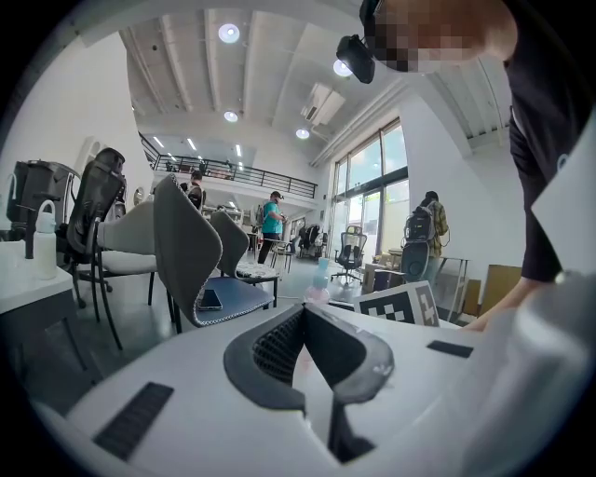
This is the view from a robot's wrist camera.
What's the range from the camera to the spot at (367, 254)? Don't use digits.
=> three hundred sixty-four centimetres
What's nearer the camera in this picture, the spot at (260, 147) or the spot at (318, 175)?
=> the spot at (260, 147)
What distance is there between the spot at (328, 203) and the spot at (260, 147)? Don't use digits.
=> four hundred centimetres
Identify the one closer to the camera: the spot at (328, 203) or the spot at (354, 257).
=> the spot at (354, 257)
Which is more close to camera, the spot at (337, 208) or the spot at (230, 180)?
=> the spot at (337, 208)
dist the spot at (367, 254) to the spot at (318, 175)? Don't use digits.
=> four hundred fifty-eight centimetres
